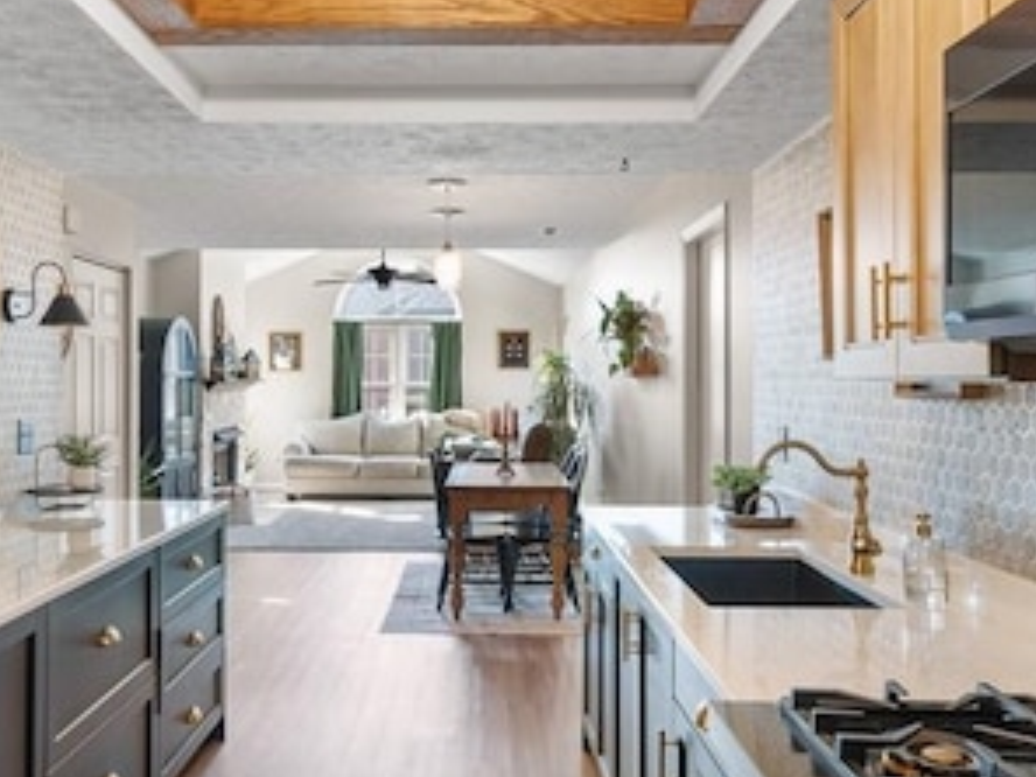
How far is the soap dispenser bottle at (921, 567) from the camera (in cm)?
202.4
